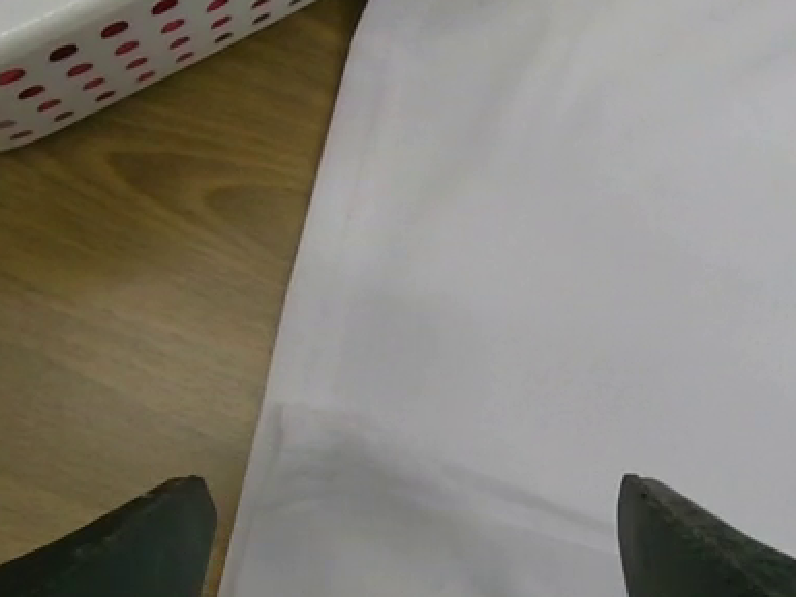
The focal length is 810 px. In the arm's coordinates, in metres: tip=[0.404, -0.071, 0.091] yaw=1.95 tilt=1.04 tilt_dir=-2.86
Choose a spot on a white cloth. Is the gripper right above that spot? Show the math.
White cloth: at (677, 213)
Spot straight below the gripper: (377, 503)
Offset right in the picture ≈ 0.088 m
Offset up in the picture ≈ 0.086 m
Picture right, in the arm's axes = (cos(yaw), sin(yaw)) = (cos(1.95), sin(1.95)) = (-0.370, 0.929)
Picture up, in the arm's axes = (-sin(yaw), cos(yaw)) = (-0.929, -0.370)
Move = offset right × picture right + offset up × picture up = 0.088 × (-0.370, 0.929) + 0.086 × (-0.929, -0.370) = (-0.112, 0.050) m
New position = tip + move = (0.404, -0.071) + (-0.112, 0.050) = (0.292, -0.021) m
Distance to move = √((-0.112)² + 0.050²) = 0.123 m
Lined up (within 0.02 m)? 0.123 ≥ 0.02, so no
